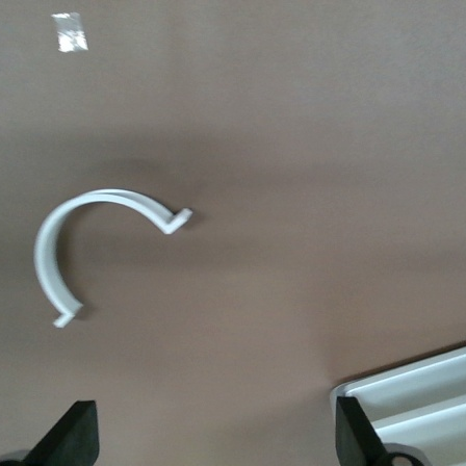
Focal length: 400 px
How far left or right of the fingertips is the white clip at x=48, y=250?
195 mm left
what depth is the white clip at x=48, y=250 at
420 mm
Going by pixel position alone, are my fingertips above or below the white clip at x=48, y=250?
below
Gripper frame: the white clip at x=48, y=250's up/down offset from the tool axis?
44 mm up
